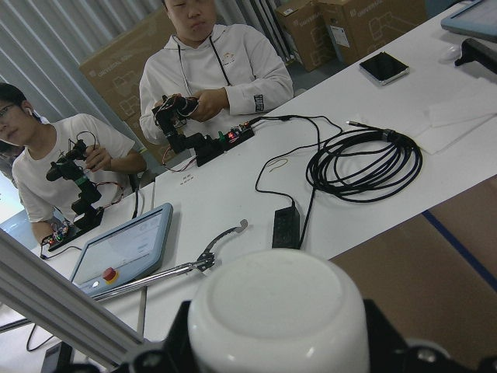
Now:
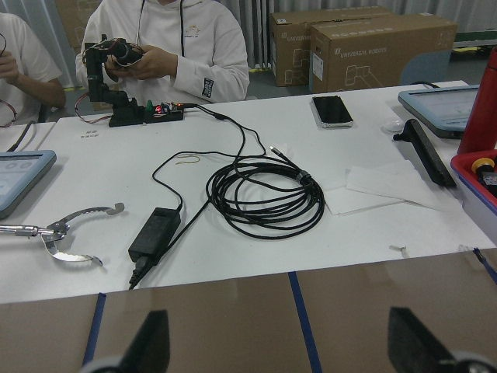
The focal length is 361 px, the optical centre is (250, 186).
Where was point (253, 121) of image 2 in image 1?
[316, 109]
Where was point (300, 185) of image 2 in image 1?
[389, 143]
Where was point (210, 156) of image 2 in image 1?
[295, 153]
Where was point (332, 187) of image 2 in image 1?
[420, 132]
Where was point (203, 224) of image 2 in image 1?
[320, 209]
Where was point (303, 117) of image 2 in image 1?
[359, 85]
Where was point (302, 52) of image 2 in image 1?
[319, 30]
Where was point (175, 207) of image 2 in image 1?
[290, 205]
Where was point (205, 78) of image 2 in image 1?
[254, 96]
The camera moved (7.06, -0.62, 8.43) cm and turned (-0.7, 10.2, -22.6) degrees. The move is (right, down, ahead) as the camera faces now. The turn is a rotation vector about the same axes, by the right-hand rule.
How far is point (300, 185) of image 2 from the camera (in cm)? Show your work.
In image 1: (389, 143)
Lens distortion: small
With the camera's turn undone = (389, 143) rotated by (0.7, -10.2, 22.6) degrees = (327, 183)
Disparity in x = 327 - 300 = 27 px
Pixels from centre = 327 - 250 = 77 px
Depth = (focal length * move right - pixels from centre * move ahead) / disparity = (361 * 7.06 - 77 * 8.43) / 27 = (2548.66 - 649.11) / 27 = 1899.55 / 27 = 70.4 cm
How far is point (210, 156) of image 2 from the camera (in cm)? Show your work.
In image 1: (295, 153)
Lens distortion: small
With the camera's turn undone = (295, 153) rotated by (0.7, -10.2, 22.6) degrees = (242, 156)
Disparity in x = 242 - 210 = 32 px
Pixels from centre = 242 - 250 = -8 px
Depth = (focal length * move right - pixels from centre * move ahead) / disparity = (361 * 7.06 - (-8) * 8.43) / 32 = (2548.66 - (-67.44)) / 32 = 2616.1 / 32 = 81.8 cm
